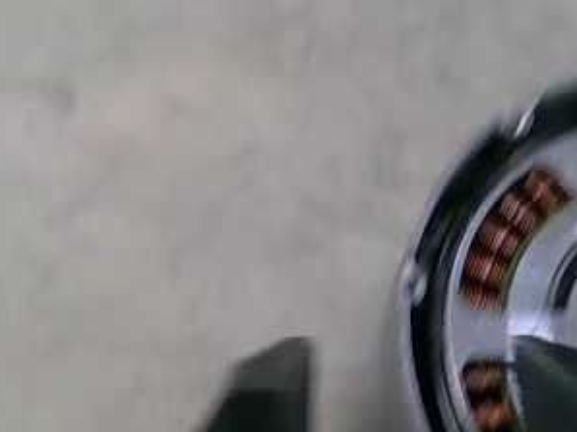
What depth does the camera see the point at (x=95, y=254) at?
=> ~15.3cm
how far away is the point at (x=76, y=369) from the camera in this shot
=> ~14.2cm
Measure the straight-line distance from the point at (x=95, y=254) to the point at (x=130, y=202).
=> ~1.3cm
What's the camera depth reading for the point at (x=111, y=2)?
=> ~18.2cm
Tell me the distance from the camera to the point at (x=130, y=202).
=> ~15.9cm
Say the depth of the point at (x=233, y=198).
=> ~16.0cm
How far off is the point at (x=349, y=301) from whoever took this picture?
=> ~14.8cm
